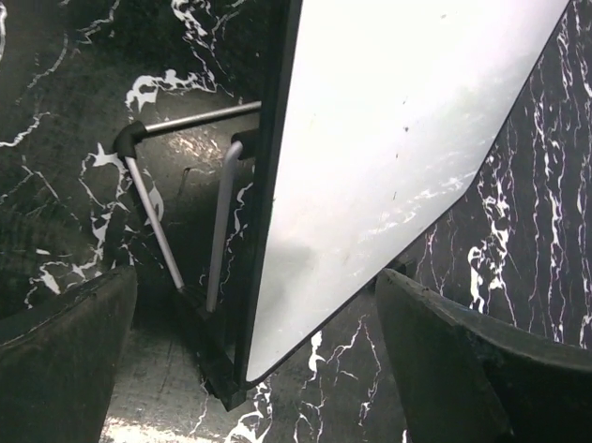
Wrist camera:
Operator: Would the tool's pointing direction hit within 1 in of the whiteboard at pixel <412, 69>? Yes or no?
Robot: No.
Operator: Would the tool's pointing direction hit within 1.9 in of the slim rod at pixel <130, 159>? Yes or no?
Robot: No.
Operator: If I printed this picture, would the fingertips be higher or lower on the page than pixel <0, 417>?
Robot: Higher.
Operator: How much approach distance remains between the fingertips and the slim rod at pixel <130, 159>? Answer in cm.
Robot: 9.9
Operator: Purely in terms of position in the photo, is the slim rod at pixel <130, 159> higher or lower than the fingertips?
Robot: Higher.
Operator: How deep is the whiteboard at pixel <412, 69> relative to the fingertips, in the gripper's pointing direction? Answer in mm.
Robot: 63
